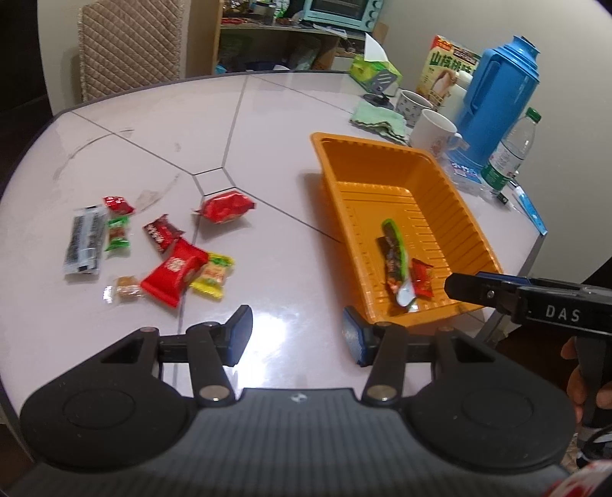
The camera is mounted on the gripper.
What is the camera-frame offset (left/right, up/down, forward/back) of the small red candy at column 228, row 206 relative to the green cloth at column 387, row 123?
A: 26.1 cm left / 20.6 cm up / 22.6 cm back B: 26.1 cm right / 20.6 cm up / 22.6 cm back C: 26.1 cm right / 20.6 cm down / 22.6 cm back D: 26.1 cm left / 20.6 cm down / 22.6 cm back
D: 26.1 cm left / 20.6 cm down / 22.6 cm back
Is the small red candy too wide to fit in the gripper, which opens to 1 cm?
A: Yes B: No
A: Yes
